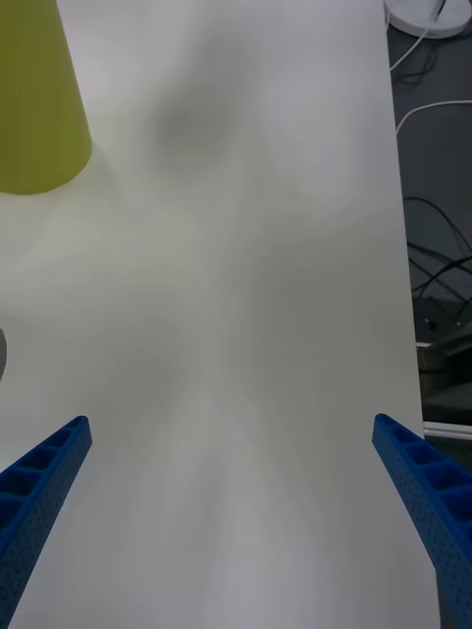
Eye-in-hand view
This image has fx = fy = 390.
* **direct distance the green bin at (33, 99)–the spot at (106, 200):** 0.13 m.
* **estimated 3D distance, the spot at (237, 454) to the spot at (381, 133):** 0.51 m.
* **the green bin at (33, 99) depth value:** 0.40 m.
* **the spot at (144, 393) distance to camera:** 0.39 m.
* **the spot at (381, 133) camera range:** 0.58 m.
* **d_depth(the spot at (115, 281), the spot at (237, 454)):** 0.08 m.
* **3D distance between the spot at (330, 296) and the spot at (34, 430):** 0.34 m.
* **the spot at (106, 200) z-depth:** 0.50 m.
